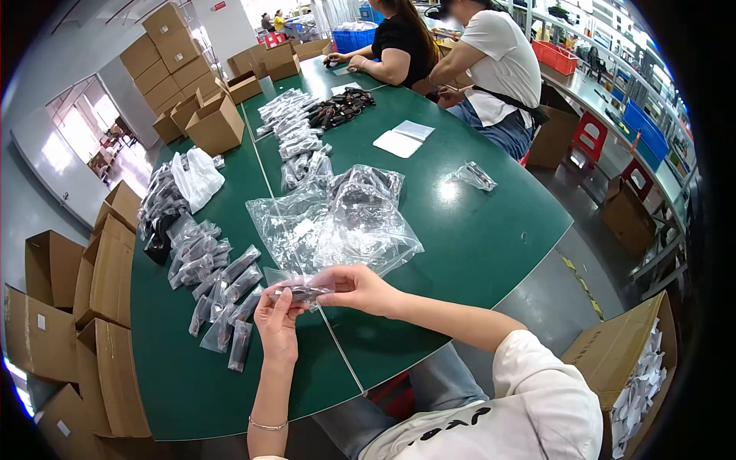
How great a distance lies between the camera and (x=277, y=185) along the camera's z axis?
23.23 inches

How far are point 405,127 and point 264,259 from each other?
1.666 feet

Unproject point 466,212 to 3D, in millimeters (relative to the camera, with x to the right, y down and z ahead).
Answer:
(245, -45, 429)

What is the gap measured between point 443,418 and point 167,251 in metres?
0.81

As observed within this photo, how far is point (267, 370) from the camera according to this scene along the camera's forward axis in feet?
0.98

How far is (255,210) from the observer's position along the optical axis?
0.49 meters

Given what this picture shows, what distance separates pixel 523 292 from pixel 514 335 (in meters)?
0.97

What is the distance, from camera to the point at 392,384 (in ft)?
3.03

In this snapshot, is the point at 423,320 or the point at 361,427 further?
the point at 361,427

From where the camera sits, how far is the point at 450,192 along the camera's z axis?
46.4 centimetres

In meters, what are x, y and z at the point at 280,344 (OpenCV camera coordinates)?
(-0.093, 0.156, 0.302)

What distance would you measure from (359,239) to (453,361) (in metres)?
0.34

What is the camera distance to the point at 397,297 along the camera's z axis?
304 millimetres

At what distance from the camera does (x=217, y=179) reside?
60.6cm

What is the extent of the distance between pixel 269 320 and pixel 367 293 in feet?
0.48

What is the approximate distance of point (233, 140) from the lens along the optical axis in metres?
0.71

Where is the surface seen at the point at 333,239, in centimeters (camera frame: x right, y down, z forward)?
(-2.3, 0.7, 46.7)

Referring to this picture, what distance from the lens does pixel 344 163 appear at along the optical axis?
1.871 feet

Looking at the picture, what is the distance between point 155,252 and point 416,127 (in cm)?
84.4
